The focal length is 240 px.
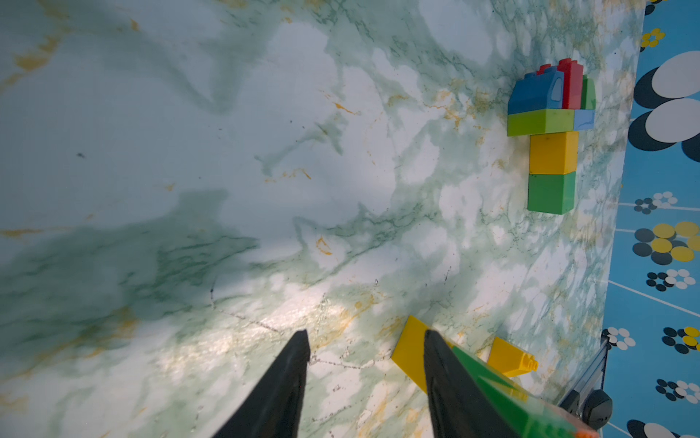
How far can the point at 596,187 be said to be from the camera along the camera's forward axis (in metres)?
0.408

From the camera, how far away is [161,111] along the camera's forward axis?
0.306 ft

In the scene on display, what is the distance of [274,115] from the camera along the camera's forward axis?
0.116m

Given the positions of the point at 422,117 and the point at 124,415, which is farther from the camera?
the point at 422,117

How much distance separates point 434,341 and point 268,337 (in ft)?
0.281

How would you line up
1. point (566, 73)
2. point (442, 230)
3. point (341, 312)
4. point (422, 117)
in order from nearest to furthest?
point (341, 312)
point (422, 117)
point (442, 230)
point (566, 73)

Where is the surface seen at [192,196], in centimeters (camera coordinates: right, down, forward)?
(-7.0, -0.4, 10.2)

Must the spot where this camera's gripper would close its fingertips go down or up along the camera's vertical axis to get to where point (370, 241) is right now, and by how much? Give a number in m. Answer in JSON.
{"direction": "up", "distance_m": 0.029}

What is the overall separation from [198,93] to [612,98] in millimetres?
590

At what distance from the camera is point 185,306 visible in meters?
0.104

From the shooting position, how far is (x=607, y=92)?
393 millimetres

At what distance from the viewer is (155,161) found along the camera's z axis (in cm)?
9.4

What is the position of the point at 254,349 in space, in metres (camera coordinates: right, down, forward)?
(-0.053, 0.067, 0.123)

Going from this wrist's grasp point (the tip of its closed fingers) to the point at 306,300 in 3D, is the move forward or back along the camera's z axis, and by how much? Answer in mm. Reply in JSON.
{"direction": "forward", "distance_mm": 40}

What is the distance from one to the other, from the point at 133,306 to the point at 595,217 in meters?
0.591

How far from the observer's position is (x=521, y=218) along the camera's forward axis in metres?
0.268

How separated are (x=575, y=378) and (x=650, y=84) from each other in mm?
571

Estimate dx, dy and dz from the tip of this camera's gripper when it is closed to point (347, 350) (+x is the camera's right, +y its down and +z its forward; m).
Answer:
(-0.009, 0.036, 0.060)

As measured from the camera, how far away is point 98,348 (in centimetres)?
9.1

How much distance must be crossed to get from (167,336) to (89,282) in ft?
0.110

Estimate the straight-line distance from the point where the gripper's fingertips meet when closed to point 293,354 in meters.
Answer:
0.028

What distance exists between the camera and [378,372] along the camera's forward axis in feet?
0.566

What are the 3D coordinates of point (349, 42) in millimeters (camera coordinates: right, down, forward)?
(-6, -83, 134)

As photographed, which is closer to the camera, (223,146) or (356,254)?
(223,146)

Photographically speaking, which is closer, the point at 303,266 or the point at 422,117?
the point at 303,266

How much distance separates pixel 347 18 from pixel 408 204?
109 mm

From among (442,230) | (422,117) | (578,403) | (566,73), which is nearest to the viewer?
(422,117)
